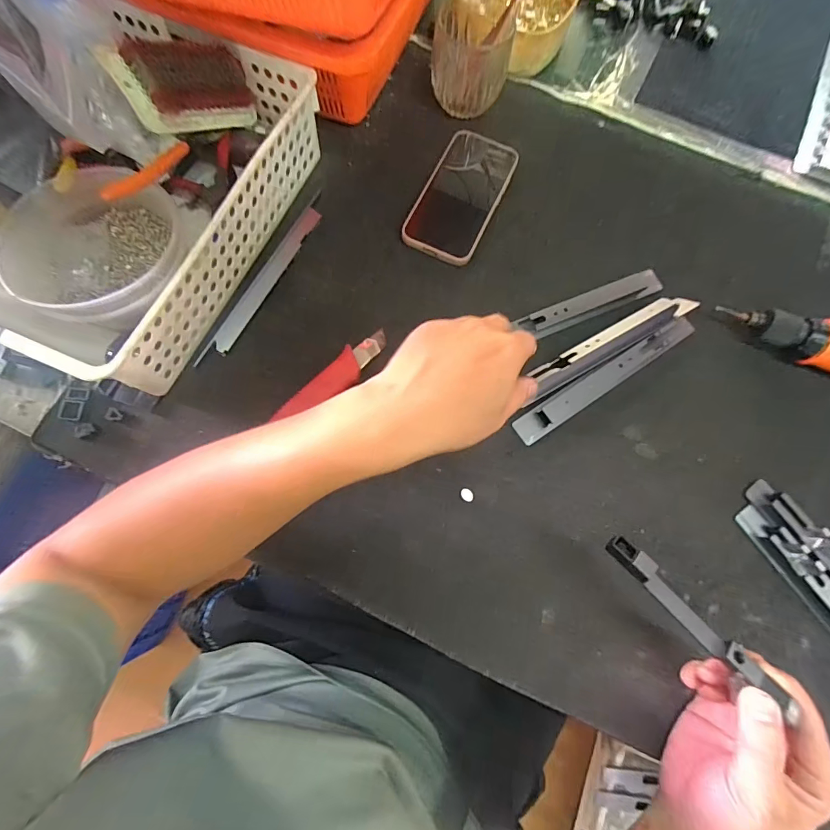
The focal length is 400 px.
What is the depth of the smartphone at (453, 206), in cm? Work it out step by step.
Opposite edges: (490, 138), (429, 255)
Physical size parallel to the image plane ≈ 14.4 cm
Apparent size = √((490 − 429)² + (255 − 138)²) = 132 px
Depth = focal length × physical size ÷ apparent size = 400 × 14.4 ÷ 132 = 43.6 cm
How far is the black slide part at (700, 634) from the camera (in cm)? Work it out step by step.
Opposite edges: (611, 540), (799, 720)
Physical size parallel to the image plane ≈ 17.7 cm
Apparent size = √((799 − 611)² + (720 − 540)²) = 260 px
Depth = focal length × physical size ÷ apparent size = 400 × 17.7 ÷ 260 = 27.2 cm
